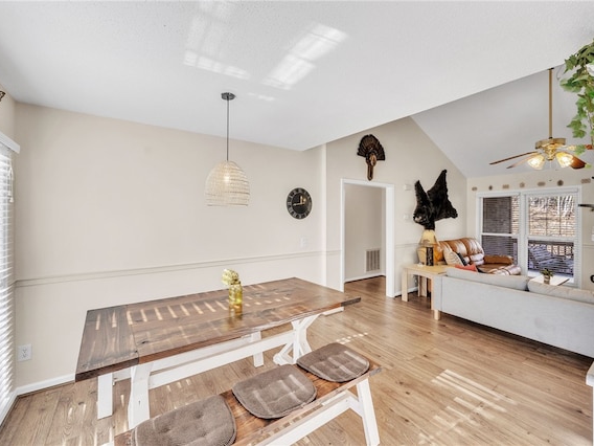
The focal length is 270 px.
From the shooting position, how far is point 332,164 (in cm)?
398

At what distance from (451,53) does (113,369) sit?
2400 mm

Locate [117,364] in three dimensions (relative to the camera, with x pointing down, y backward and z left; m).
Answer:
(0.65, -1.20, 0.82)

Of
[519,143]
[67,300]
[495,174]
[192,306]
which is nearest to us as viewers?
[192,306]

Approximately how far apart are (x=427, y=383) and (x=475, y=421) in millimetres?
439

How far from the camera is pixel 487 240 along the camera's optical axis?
5917mm

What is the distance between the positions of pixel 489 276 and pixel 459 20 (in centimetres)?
295

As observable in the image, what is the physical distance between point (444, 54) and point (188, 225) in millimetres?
2669

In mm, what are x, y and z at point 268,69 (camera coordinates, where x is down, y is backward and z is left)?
(-991, -1715, 187)

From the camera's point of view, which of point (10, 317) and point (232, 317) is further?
point (10, 317)

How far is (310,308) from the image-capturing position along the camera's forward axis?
189 centimetres

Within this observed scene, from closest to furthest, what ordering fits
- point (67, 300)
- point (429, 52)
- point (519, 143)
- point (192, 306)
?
point (429, 52), point (192, 306), point (67, 300), point (519, 143)

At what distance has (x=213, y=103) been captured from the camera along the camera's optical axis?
7.25 ft

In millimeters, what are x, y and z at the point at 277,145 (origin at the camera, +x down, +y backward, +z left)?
(-1017, -3462, 254)

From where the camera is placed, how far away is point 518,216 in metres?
5.45

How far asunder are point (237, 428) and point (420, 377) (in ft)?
6.05

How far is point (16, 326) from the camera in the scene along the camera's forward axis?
214 cm

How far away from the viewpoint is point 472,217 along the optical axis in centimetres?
601

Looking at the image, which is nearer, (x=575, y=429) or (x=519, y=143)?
(x=575, y=429)

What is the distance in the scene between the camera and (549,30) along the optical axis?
1343 mm

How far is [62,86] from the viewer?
1.89 metres

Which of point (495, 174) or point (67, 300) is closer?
point (67, 300)

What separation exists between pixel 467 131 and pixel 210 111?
4.56m
